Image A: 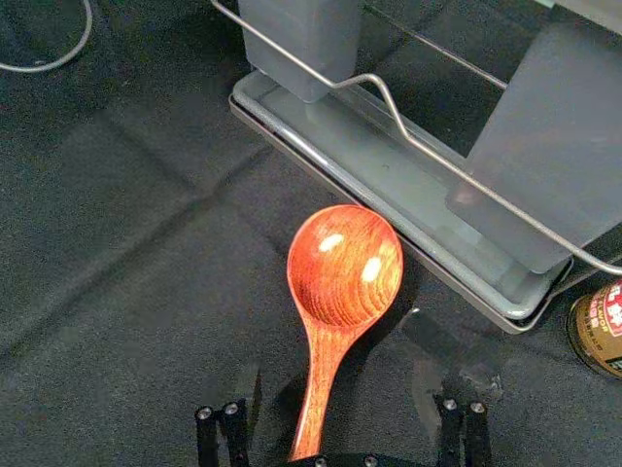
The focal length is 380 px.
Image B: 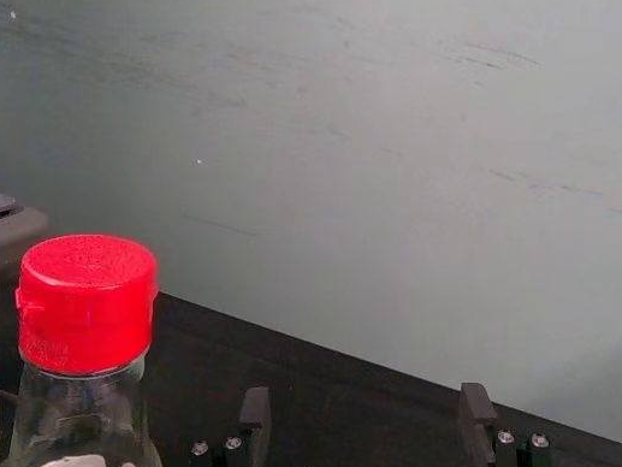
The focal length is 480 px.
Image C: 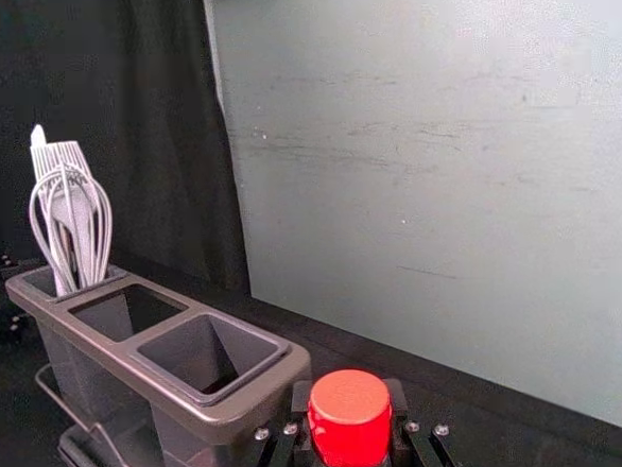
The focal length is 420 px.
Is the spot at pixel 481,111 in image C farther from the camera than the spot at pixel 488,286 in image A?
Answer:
Yes
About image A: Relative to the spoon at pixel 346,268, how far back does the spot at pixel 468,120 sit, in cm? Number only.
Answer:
7.4
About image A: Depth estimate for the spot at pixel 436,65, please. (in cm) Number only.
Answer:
31.1
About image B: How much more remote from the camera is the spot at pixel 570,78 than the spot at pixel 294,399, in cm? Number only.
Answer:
21.9
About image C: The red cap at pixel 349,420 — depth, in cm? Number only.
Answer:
12.4
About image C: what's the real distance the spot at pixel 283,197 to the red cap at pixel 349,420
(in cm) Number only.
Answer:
79.9
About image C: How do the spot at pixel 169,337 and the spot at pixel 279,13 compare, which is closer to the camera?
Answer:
spot at pixel 169,337
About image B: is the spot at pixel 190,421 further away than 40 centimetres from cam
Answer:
No
